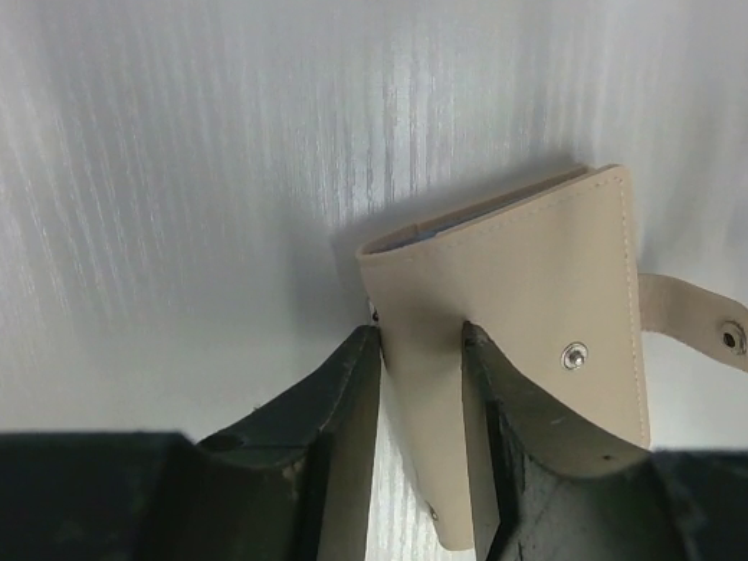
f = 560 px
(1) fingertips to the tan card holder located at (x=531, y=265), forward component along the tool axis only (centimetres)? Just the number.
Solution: 1.4
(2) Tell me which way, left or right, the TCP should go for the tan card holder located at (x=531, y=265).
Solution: right
